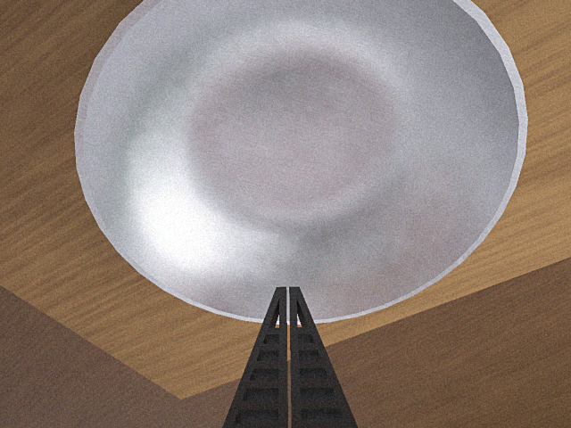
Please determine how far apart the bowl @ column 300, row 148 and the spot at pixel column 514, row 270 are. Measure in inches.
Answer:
6.4in
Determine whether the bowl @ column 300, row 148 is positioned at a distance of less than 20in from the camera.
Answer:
yes
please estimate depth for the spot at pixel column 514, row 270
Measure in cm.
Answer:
26.8cm
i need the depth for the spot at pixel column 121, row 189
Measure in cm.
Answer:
18.5cm
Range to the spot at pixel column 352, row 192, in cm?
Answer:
22.1cm
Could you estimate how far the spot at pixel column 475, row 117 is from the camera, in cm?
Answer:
17.2cm
